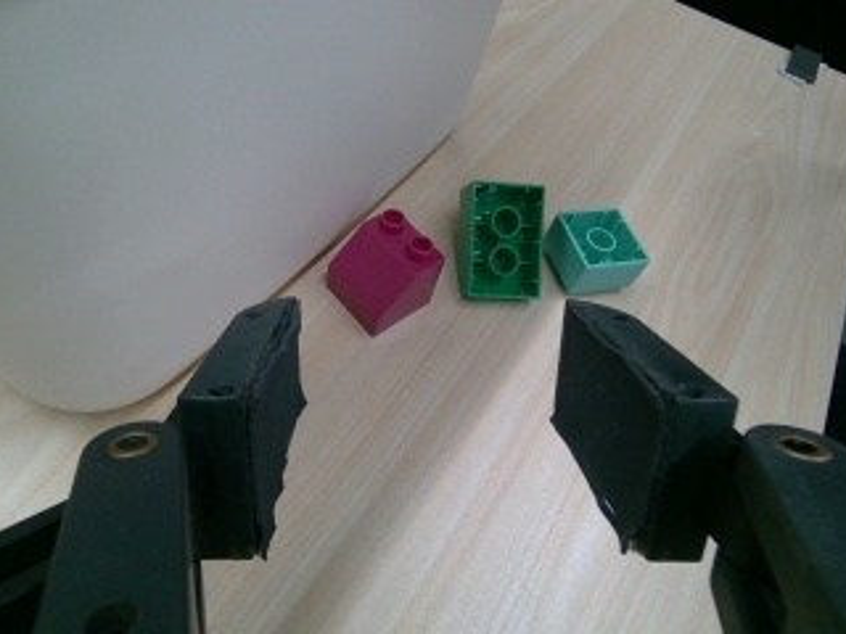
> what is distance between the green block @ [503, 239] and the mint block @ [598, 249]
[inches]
1.6
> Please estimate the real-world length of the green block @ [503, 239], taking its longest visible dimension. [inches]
1.9
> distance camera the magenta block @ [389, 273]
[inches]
8.5
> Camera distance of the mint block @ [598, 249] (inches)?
9.6
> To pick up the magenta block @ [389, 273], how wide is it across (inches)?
1.7
